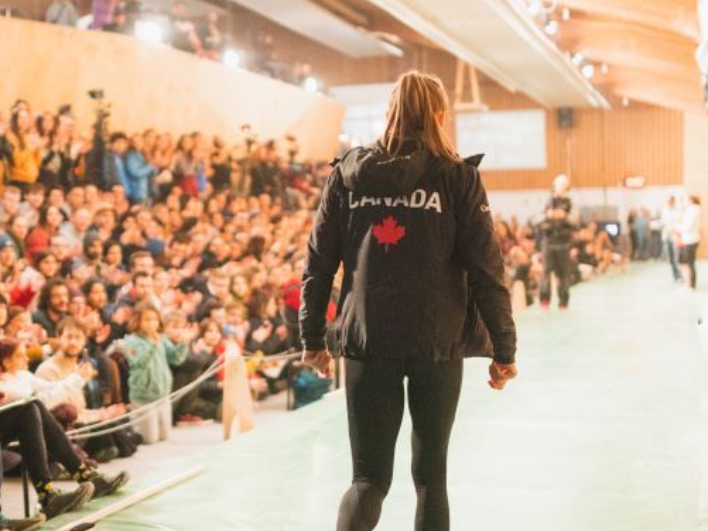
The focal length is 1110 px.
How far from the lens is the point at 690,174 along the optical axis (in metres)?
26.5

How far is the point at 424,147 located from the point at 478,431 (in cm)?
334

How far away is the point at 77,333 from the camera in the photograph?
624 cm

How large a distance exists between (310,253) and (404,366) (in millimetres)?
400

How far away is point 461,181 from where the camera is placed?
9.25 ft

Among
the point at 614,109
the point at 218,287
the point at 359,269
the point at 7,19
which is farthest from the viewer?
the point at 614,109

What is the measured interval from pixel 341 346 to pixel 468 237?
411 millimetres

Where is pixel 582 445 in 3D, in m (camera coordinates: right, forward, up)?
(1.11, 5.58, -0.89)

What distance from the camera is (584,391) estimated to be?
7.21 metres

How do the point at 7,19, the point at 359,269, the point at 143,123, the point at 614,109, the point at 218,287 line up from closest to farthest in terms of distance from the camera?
the point at 359,269 → the point at 218,287 → the point at 7,19 → the point at 143,123 → the point at 614,109

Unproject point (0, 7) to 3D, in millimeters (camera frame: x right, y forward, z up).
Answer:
(-3961, 12313, 2905)

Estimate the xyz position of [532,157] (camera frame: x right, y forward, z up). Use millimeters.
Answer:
(4074, 26723, 2482)

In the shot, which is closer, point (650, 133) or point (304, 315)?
point (304, 315)

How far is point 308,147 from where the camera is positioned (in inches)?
769

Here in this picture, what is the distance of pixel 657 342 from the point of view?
32.4ft

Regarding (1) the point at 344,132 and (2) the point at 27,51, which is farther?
(1) the point at 344,132

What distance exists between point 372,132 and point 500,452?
18.0m

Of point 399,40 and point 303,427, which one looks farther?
point 399,40

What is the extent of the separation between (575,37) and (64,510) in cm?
1445

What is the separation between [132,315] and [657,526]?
4.04 meters

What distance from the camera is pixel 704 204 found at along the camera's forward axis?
2674 cm

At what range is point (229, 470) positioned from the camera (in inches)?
195

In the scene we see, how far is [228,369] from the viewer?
6631 millimetres
